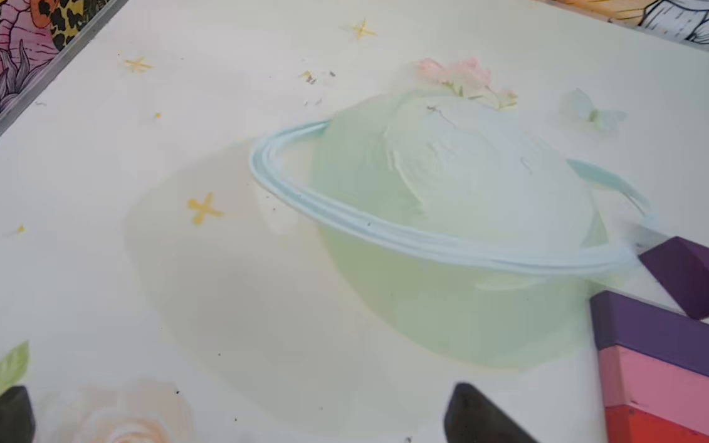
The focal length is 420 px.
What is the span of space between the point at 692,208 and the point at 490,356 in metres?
0.203

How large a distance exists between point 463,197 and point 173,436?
231 millimetres

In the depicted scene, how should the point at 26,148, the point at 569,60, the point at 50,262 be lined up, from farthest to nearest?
1. the point at 569,60
2. the point at 26,148
3. the point at 50,262

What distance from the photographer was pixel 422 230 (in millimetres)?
299

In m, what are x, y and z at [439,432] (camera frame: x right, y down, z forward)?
(0.038, 0.099, 0.244)

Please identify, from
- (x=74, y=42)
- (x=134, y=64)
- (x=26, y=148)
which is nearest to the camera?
(x=26, y=148)

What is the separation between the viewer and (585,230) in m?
0.334

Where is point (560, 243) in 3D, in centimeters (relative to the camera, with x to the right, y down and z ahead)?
(12.8, 1.1, 32.4)

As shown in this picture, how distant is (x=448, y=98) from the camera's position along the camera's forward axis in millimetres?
367

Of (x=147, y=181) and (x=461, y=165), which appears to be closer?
(x=147, y=181)

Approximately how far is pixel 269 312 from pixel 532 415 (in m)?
0.145

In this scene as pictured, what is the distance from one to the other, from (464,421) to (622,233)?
284 millimetres

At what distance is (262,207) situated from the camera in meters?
0.273

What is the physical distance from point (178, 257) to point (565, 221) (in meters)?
0.261

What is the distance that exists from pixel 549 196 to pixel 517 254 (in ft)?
0.192

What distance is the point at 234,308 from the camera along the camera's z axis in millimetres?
238

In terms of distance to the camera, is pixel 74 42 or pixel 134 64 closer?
pixel 134 64

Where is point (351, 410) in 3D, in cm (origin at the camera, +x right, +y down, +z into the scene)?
(-0.5, 9.0, 23.5)

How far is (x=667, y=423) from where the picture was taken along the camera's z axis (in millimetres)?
267

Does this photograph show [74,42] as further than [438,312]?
Yes

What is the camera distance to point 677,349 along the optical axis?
0.950ft

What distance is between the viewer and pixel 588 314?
303 millimetres

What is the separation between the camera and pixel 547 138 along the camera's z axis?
1.219 feet
